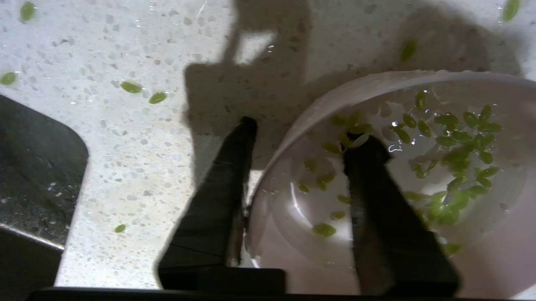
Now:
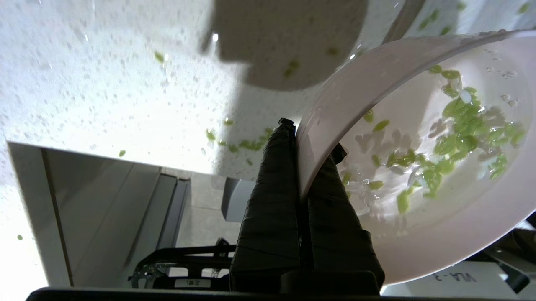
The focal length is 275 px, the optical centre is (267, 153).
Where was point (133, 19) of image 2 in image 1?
out of view
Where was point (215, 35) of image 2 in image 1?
out of view
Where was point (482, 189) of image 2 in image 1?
out of view
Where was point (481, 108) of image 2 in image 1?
out of view
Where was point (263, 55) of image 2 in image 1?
out of view
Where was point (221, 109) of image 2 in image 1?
out of view
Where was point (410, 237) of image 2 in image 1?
out of view
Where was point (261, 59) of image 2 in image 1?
out of view
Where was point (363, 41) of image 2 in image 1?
out of view
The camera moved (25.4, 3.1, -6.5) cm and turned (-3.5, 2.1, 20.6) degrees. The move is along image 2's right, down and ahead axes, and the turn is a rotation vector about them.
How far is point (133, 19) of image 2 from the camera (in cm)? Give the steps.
Same point in image 1: out of view, so can't triangulate
Depth ≈ 20.0 cm
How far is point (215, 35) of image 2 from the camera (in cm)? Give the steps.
Same point in image 1: out of view, so can't triangulate
Depth ≈ 20.4 cm
